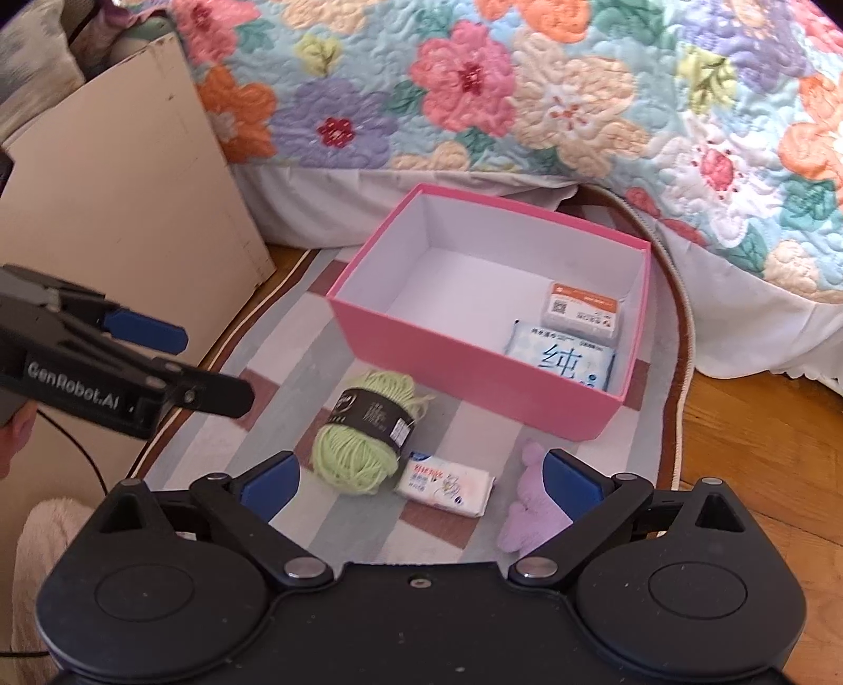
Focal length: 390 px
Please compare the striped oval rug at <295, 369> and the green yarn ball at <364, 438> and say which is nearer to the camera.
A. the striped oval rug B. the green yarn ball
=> B.
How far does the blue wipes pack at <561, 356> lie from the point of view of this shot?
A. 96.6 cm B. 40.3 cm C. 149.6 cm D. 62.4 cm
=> B.
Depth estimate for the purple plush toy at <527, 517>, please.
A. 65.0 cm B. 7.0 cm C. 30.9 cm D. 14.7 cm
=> C.
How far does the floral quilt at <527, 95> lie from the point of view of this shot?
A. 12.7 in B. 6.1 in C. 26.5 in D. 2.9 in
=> A.
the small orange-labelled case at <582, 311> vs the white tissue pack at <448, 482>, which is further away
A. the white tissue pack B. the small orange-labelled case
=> B.
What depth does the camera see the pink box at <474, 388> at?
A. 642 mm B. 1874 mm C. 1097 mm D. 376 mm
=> D.
